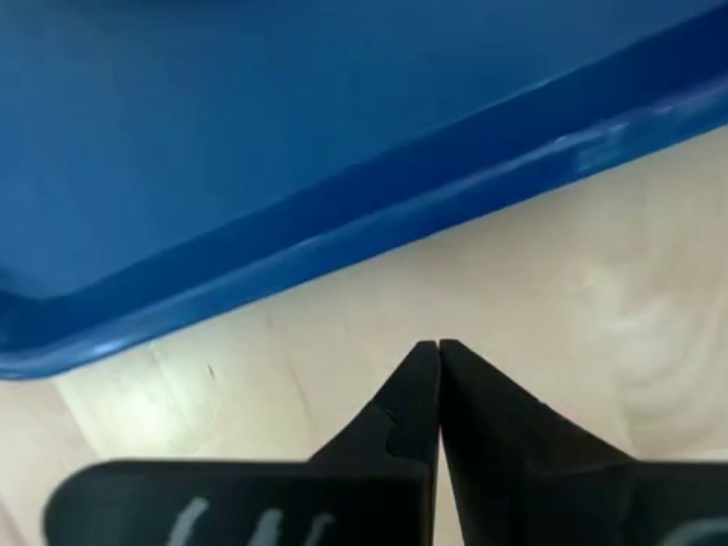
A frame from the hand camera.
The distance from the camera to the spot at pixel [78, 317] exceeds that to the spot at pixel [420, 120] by 4.3 centimetres.
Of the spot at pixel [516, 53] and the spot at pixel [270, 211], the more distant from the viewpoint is the spot at pixel [270, 211].
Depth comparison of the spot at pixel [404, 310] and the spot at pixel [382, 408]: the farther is the spot at pixel [404, 310].
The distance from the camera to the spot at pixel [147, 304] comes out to 15.3 centimetres.
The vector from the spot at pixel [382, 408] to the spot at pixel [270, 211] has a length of 7.9 centimetres.
